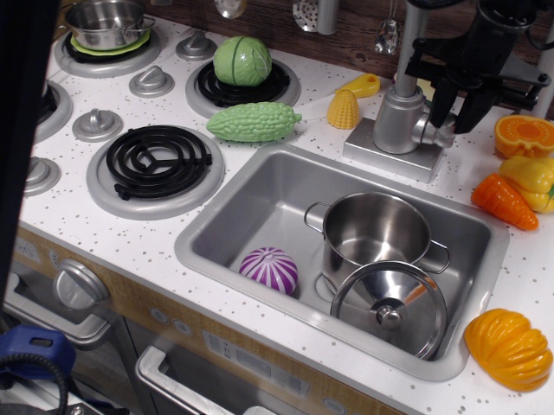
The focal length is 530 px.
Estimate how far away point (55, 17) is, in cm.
12.1
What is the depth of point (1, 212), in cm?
13.6
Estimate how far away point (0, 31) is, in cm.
11.4
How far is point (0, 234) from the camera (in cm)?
13.9
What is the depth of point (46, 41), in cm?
12.2
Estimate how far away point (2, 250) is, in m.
0.142
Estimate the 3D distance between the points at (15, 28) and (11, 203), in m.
0.045
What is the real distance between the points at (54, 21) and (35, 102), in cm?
2.0
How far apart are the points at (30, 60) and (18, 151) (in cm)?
2.3
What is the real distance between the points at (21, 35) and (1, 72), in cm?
0.9
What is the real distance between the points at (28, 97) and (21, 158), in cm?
1.6
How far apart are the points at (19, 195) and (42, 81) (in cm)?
3.1
